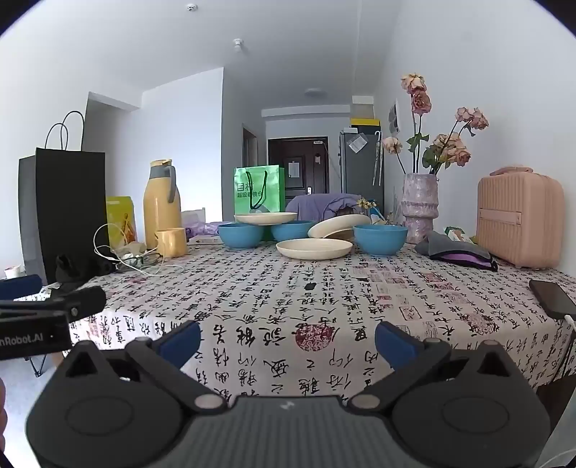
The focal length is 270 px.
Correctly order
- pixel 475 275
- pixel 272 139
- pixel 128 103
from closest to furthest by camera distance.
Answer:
pixel 475 275
pixel 128 103
pixel 272 139

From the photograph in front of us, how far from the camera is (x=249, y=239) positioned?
0.77m

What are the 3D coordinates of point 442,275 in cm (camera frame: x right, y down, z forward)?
(30.3, 3.1, 46.6)

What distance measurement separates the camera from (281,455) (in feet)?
0.13

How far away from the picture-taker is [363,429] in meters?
0.04

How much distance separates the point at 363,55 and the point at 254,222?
9.280ft

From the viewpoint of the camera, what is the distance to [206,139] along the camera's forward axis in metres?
2.96

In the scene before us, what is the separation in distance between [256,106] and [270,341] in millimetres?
4919

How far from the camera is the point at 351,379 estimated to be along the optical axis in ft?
0.89

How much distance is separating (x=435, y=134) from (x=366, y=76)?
219.9 cm

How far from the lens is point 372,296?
1.251 ft

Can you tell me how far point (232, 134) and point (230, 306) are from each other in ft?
11.46

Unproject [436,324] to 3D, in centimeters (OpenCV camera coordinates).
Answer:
(17.3, 7.6, 27.5)

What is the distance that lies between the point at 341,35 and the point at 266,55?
3.102 ft

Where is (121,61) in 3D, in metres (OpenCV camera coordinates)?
(-1.975, -2.347, 2.015)

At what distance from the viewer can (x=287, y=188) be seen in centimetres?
519.6

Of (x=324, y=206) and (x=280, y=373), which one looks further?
(x=324, y=206)

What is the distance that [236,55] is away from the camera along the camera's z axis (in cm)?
244.4

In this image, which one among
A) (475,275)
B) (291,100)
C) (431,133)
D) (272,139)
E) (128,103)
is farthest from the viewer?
(272,139)

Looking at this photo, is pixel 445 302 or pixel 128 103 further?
pixel 128 103

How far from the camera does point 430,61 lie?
1136 mm

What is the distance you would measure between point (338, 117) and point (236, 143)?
7.687ft
